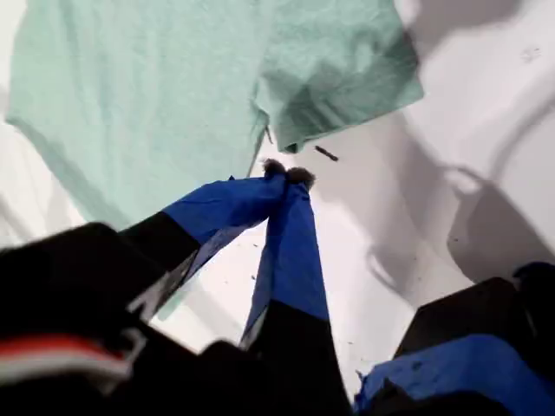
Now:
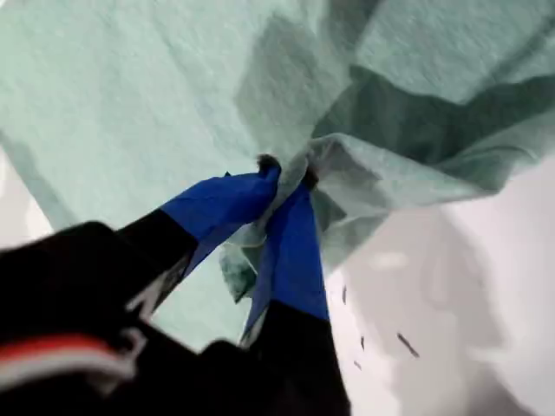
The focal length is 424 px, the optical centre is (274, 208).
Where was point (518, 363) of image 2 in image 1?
[441, 107]
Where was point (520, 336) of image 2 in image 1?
[427, 73]
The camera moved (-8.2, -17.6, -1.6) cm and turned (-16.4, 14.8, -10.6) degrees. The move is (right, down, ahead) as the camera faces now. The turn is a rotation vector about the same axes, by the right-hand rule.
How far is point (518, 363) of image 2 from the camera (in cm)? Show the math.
Match in image 1: (441, 107)
Lens distortion: small
With the camera's turn undone = (441, 107) rotated by (16.4, -14.8, 10.6) degrees = (362, 4)
Parallax in y = 4 - 363 = -359 px
Pixels from centre = 4 - 208 = -204 px
Depth = (focal length × move down - pixels from centre × move ahead) / parallax = (424 × (-17.6) - (-204) × (-1.6)) / (-359) = (-7462.4 - 326.4) / (-359) = -7788.8 / (-359) = 21.7 cm
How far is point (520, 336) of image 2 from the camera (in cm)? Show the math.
Match in image 1: (427, 73)
Lens distortion: small
With the camera's turn undone = (427, 73) rotated by (16.4, -14.8, 10.6) degrees = (358, -38)
Parallax in y = -38 - 336 = -374 px
Pixels from centre = -38 - 208 = -246 px
Depth = (focal length × move down - pixels from centre × move ahead) / parallax = (424 × (-17.6) - (-246) × (-1.6)) / (-374) = (-7462.4 - 393.6) / (-374) = -7856 / (-374) = 21.0 cm
